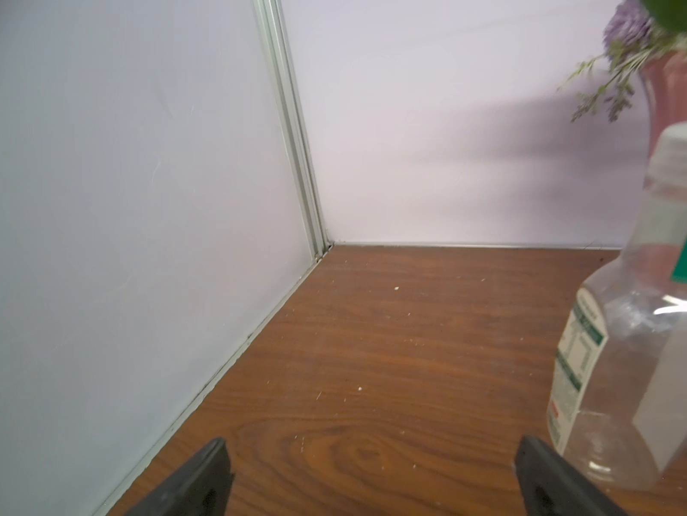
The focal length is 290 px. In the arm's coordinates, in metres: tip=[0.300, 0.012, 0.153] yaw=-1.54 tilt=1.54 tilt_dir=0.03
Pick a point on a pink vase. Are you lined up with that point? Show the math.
Pink vase: at (683, 88)
Going straight down, the gripper lands: below the image
Error right in the image ≈ 0.213 m
Error up in the image ≈ 0.161 m
Image right, in the arm's axes = (cos(yaw), sin(yaw)) = (cos(-1.54), sin(-1.54)) = (0.031, -1.000)
Image up, in the arm's axes = (-sin(yaw), cos(yaw)) = (1.000, 0.031)
Move = error right × image right + error up × image up = 0.213 × (0.031, -1.000) + 0.161 × (1.000, 0.031) = (0.168, -0.208) m
Target = tip + move = (0.300, 0.012) + (0.168, -0.208) = (0.468, -0.196) m
Length of the move = √(0.168² + (-0.208)²) = 0.267 m
Lined up (within 0.02 m)? 0.267 ≥ 0.02, so no
